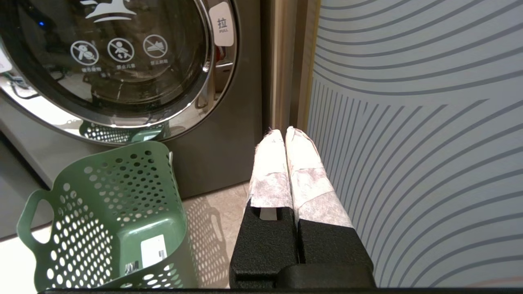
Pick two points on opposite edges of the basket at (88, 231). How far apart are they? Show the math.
Real span ~ 41.5 cm
Edges: (27, 246), (183, 210)
Apparent span = sqrt((183 - 27)**2 + (246 - 210)**2) = 160 px
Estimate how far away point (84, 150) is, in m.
0.718
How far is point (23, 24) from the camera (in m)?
0.515
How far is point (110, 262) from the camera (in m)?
0.758
